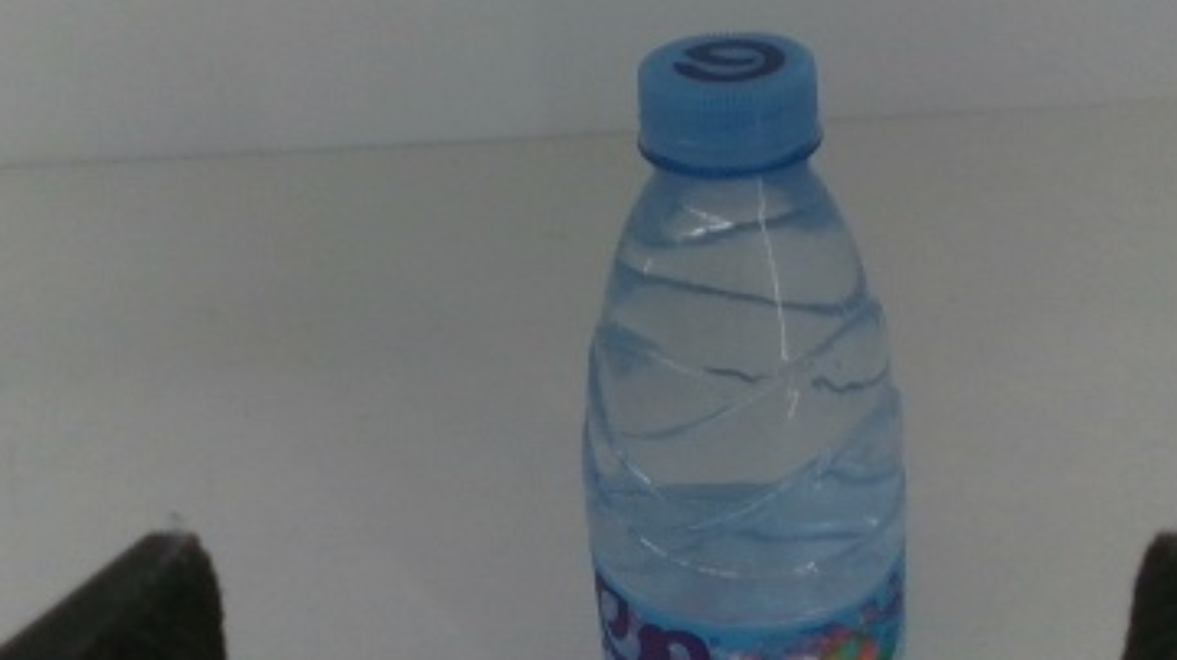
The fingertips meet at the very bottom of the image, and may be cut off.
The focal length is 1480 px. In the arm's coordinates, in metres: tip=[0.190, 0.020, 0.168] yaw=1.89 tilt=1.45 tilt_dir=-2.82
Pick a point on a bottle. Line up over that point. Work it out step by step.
Bottle: at (743, 475)
Going straight down, the gripper lands: below the picture
Gap right in the picture ~ 0.016 m
Gap up in the picture ~ 0.129 m
Picture right, in the arm's axes = (cos(yaw), sin(yaw)) = (cos(1.89), sin(1.89)) = (-0.314, 0.949)
Picture up, in the arm's axes = (-sin(yaw), cos(yaw)) = (-0.949, -0.314)
Move = gap right * picture right + gap up * picture up = 0.016 * (-0.314, 0.949) + 0.129 * (-0.949, -0.314) = (-0.127, -0.025) m
Target = tip + move = (0.190, 0.020) + (-0.127, -0.025) = (0.063, -0.005) m
Length of the move = sqrt((-0.127)**2 + (-0.025)**2) = 0.129 m
Lined up before the move (within 0.02 m)? 0.129 >= 0.02, so no
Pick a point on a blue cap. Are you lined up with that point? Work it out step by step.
Blue cap: at (730, 86)
Going straight down, the gripper lands: below the picture
Gap right in the picture ~ 0.015 m
Gap up in the picture ~ 0.139 m
Picture right, in the arm's axes = (cos(yaw), sin(yaw)) = (cos(1.89), sin(1.89)) = (-0.314, 0.949)
Picture up, in the arm's axes = (-sin(yaw), cos(yaw)) = (-0.949, -0.314)
Move = gap right * picture right + gap up * picture up = 0.015 * (-0.314, 0.949) + 0.139 * (-0.949, -0.314) = (-0.137, -0.029) m
Target = tip + move = (0.190, 0.020) + (-0.137, -0.029) = (0.053, -0.009) m
Length of the move = sqrt((-0.137)**2 + (-0.029)**2) = 0.140 m
Lined up (within 0.02 m)? 0.140 >= 0.02, so no
